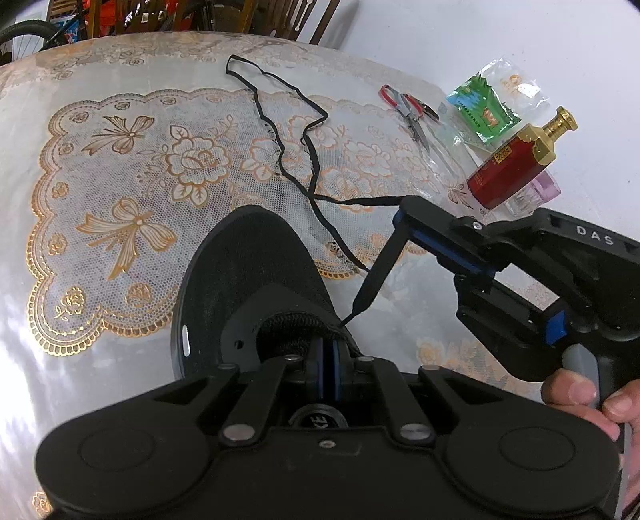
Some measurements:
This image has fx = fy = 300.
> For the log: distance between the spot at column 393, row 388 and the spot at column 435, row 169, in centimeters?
Best guess: 47.0 cm.
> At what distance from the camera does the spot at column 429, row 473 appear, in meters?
Approximately 0.045 m.
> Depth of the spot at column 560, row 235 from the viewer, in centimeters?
The depth is 9.9 cm.
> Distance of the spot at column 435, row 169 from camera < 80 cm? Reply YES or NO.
YES.
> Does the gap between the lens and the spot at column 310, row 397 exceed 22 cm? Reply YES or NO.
NO.
